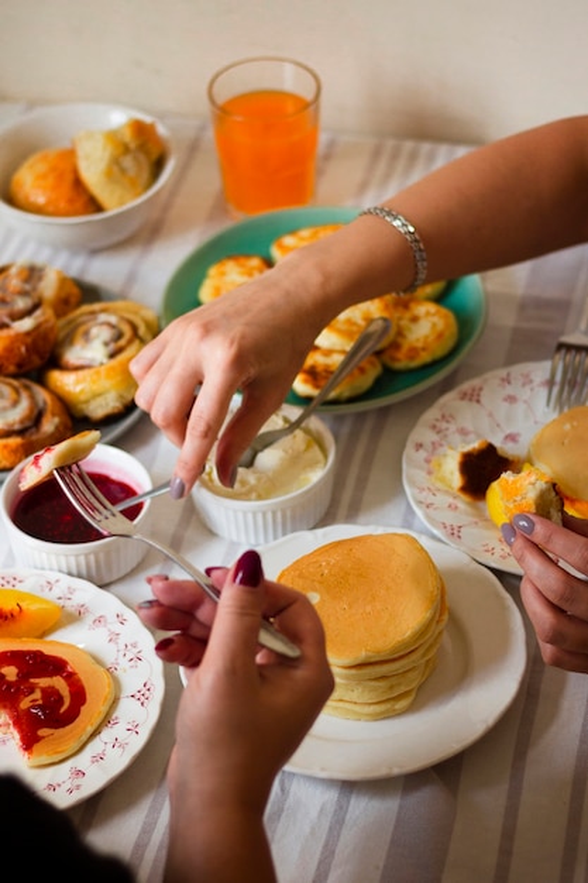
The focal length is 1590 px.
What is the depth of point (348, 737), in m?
0.924
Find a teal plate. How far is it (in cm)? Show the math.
Pixel: (315, 216)
Endpoints: (196, 250), (464, 354)
Size in pixels = √((464 − 196)² + (354 − 250)²) = 287 px
Physical size ≈ 22.5 cm
Depth = focal length × physical size ÷ size in pixels = 1590 × 22.5 ÷ 287 = 124.7 cm
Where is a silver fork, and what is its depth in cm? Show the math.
Pixel: (130, 531)
Endpoints: (54, 471), (296, 658)
Size in pixels = √((296 − 54)² + (658 − 471)²) = 306 px
Physical size ≈ 19.2 cm
Depth = focal length × physical size ÷ size in pixels = 1590 × 19.2 ÷ 306 = 99.8 cm
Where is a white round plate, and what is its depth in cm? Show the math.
Pixel: (443, 694)
Endpoints: (361, 779), (482, 567)
Size in pixels = √((482 − 361)² + (779 − 567)²) = 244 px
Physical size ≈ 14.4 cm
Depth = focal length × physical size ÷ size in pixels = 1590 × 14.4 ÷ 244 = 93.8 cm
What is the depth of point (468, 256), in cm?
114.4
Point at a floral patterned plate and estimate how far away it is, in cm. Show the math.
Pixel: (467, 423)
Endpoints: (444, 539), (506, 367)
Size in pixels = √((506 − 444)² + (539 − 367)²) = 183 px
Physical size ≈ 12.9 cm
Depth = focal length × physical size ÷ size in pixels = 1590 × 12.9 ÷ 183 = 112.1 cm
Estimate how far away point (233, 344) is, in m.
0.972
